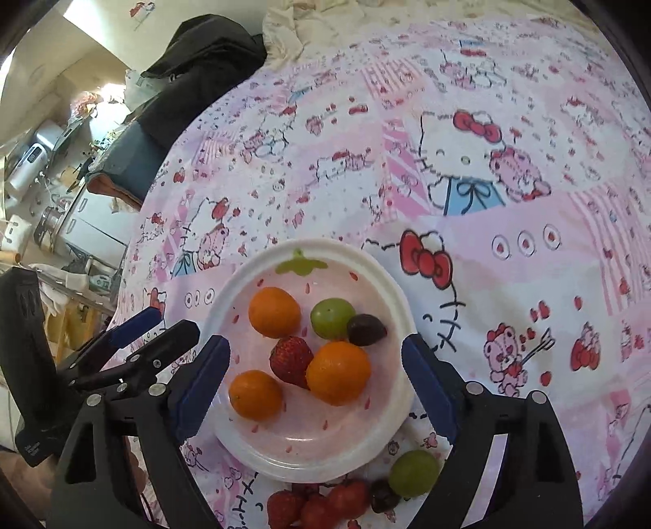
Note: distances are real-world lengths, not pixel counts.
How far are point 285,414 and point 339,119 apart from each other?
34.2 cm

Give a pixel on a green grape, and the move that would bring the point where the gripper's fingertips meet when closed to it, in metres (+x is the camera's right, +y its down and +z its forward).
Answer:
[414, 473], offset (0.056, 0.080, -0.029)

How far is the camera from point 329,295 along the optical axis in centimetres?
20.7

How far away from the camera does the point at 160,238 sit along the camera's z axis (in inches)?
13.47

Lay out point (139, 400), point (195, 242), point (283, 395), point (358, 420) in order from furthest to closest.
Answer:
point (195, 242)
point (283, 395)
point (358, 420)
point (139, 400)

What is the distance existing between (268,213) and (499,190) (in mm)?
229

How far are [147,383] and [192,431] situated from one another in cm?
5.9

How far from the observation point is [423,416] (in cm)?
12.8

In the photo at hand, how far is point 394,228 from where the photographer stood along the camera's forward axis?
17.9 cm

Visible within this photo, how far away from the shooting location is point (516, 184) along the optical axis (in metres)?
0.140

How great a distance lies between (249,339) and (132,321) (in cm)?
11.5

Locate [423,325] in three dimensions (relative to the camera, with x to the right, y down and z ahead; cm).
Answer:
(7.3, 3.7, 15.6)

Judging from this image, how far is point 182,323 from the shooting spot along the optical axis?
0.139 meters

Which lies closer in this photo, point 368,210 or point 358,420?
point 358,420

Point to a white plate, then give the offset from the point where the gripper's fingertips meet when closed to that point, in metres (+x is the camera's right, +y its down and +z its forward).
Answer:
(383, 281), offset (0.046, -0.029, 0.040)

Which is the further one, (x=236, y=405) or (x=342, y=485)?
(x=236, y=405)

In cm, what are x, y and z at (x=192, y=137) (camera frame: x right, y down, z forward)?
(-24.7, -26.7, 40.8)

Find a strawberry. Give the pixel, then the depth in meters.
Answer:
[291,361], 0.172 meters

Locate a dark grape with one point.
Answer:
(383,497)

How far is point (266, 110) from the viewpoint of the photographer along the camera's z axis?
0.404 meters

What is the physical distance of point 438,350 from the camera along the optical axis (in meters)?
0.146
